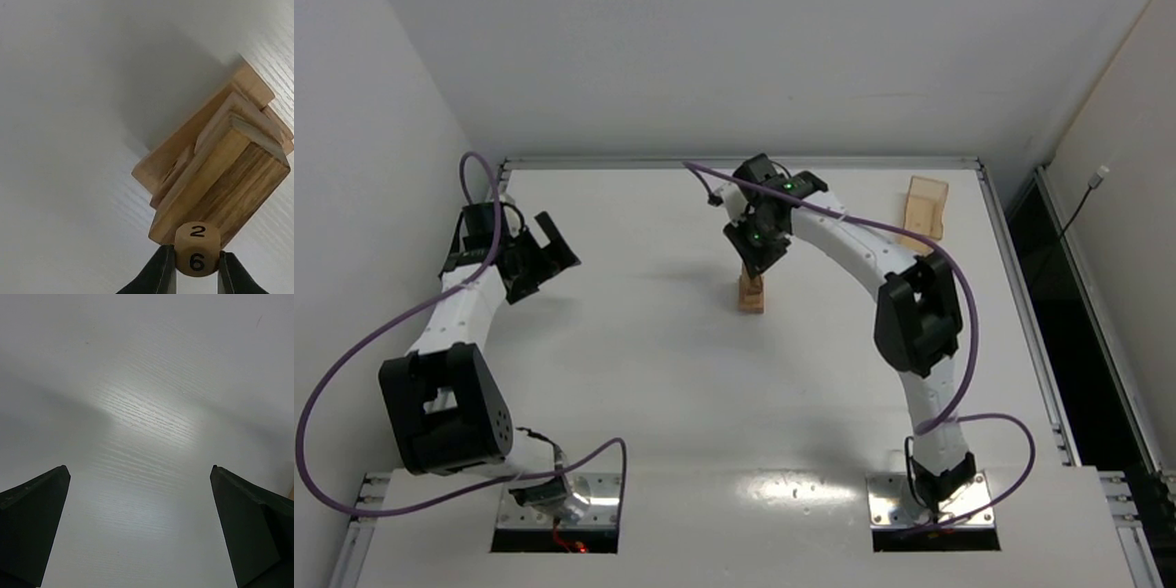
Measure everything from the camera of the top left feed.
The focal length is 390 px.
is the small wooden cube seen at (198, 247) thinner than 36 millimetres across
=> yes
